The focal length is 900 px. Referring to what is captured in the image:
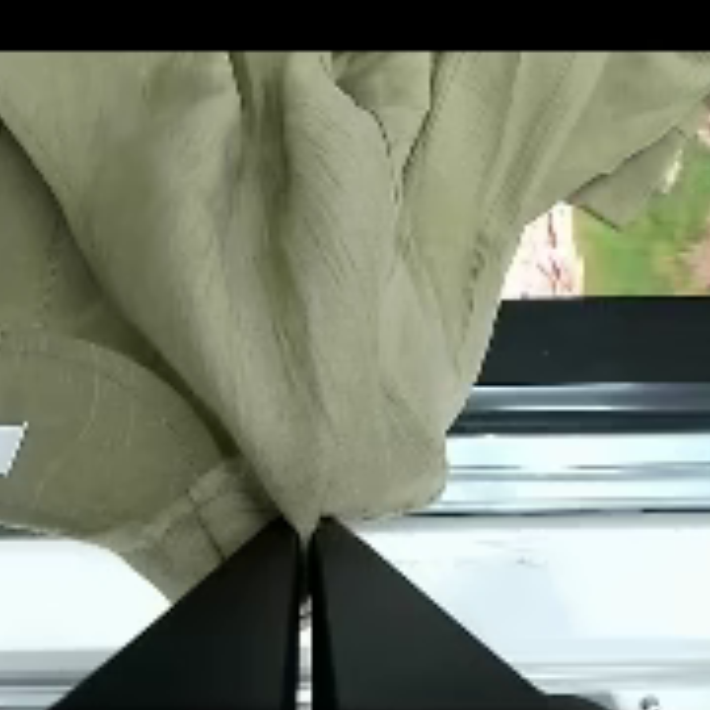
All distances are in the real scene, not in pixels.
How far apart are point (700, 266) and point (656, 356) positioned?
0.142 feet

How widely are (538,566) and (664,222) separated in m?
0.169

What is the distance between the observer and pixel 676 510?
1.438ft

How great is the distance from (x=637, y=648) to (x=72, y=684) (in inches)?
11.28

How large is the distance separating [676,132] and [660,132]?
0.019m

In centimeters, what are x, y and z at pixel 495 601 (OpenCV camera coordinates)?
(6.9, 12.2, 44.3)

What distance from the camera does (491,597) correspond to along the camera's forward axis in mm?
443

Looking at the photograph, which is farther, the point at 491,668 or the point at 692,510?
the point at 692,510

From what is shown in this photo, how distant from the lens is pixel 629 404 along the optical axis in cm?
42.6

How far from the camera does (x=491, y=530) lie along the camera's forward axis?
435 millimetres

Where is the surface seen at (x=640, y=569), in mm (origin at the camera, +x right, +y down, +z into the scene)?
(139, 105, 444)

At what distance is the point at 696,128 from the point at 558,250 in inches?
2.88

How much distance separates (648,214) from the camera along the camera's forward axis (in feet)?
1.339

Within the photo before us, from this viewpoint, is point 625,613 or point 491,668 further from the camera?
point 625,613

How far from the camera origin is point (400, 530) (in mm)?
434

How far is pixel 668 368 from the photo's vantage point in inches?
16.67

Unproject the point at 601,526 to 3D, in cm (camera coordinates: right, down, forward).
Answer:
(11.8, 8.3, 43.8)

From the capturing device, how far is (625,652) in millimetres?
452

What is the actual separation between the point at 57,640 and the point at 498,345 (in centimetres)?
26.3

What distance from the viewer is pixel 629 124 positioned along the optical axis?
0.376 meters

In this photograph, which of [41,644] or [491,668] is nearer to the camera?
[491,668]
